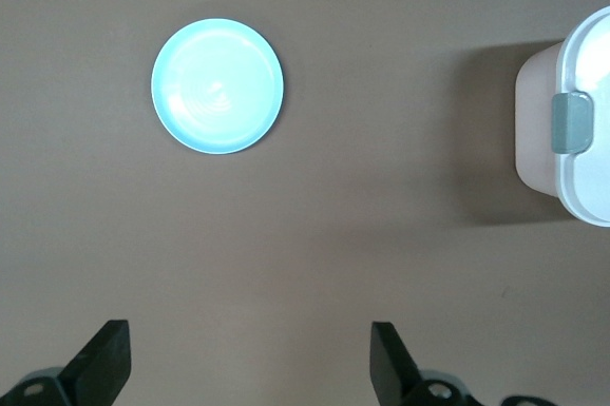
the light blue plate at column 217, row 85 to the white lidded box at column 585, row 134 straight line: 17.6 inches
